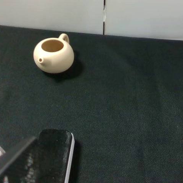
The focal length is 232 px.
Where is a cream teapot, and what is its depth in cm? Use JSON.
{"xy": [54, 55], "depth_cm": 48.3}
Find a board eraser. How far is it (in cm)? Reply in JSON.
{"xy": [52, 154], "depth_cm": 36.5}
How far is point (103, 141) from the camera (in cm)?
42.3
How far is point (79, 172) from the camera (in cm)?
38.1
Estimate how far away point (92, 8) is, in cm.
60.7
